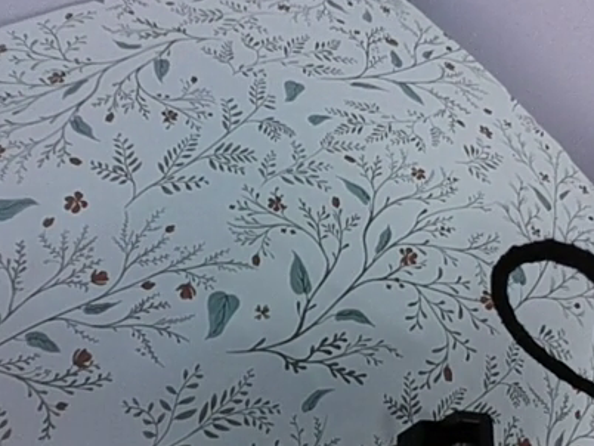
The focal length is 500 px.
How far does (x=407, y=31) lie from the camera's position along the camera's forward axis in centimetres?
57.0

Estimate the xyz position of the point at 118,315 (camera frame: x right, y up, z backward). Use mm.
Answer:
(-108, -54, -287)

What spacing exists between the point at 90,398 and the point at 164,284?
3.35 inches

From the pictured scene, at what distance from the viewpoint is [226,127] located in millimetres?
396

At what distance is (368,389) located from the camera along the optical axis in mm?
304

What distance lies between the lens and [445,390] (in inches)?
12.47

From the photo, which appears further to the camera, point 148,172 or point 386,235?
point 386,235

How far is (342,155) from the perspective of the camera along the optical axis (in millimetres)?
414

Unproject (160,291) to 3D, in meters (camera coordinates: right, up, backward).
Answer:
(-0.085, -0.042, -0.303)

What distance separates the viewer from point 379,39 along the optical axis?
54.1 cm

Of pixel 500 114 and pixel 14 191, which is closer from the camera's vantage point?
pixel 14 191

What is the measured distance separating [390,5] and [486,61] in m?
0.156

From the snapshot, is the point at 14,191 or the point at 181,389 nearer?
the point at 181,389

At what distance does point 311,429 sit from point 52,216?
0.707 ft

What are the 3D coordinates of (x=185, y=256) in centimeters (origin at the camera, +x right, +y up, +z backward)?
(-7.3, -2.1, -32.2)

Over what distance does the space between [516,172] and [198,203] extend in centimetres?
32.0

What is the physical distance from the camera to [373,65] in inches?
19.89

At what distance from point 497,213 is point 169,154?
28.7 centimetres

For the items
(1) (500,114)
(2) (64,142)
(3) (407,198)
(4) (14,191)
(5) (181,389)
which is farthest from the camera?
(1) (500,114)

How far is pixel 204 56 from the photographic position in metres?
0.440

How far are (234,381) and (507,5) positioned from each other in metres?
0.578

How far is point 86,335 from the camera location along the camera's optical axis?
0.899ft

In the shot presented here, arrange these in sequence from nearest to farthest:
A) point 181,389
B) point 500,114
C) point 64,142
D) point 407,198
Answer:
point 181,389
point 64,142
point 407,198
point 500,114
